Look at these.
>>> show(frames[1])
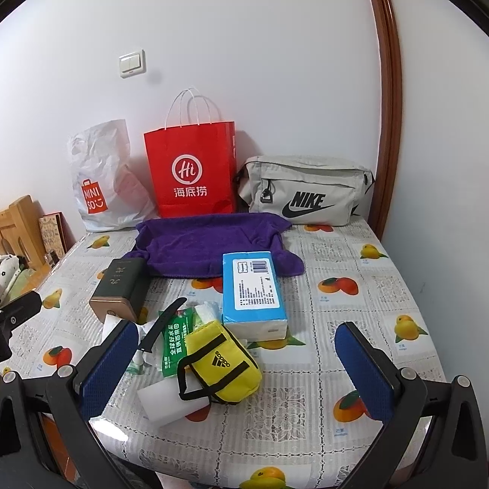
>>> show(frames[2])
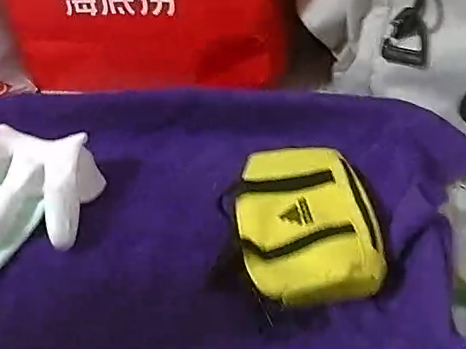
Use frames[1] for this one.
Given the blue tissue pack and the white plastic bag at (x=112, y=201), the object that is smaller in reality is the blue tissue pack.
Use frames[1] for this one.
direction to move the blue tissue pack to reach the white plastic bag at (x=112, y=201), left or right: left
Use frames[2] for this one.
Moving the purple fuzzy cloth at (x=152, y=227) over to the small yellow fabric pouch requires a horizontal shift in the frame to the right.
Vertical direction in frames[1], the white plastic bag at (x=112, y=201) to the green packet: down.
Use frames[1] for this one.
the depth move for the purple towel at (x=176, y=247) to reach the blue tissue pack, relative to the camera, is closer
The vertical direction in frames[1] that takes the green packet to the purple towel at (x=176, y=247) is up.
